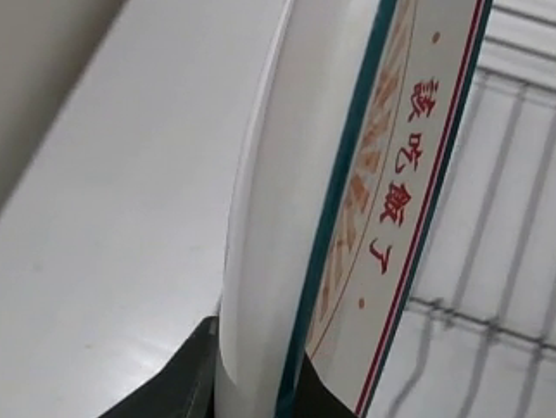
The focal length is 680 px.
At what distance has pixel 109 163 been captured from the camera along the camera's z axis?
529 millimetres

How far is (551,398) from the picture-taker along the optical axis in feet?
1.457

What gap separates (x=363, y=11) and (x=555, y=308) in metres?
0.436

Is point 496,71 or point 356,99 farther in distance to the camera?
point 496,71

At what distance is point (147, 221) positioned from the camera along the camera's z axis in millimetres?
508

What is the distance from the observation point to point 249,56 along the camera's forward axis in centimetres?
56.1

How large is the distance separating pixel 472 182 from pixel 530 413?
17.1cm

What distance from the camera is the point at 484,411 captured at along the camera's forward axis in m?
0.442

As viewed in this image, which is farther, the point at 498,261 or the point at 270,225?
the point at 498,261

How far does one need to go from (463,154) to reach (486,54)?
93 millimetres

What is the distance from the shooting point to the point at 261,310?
87mm

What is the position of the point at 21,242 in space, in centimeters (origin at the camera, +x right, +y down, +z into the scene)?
(-19.2, 2.6, 50.6)

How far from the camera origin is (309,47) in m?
0.085

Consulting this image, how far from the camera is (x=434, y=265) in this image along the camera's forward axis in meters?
0.482

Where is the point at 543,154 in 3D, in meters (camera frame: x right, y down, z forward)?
(0.200, -0.040, 0.514)

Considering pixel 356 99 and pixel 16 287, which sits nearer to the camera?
pixel 356 99
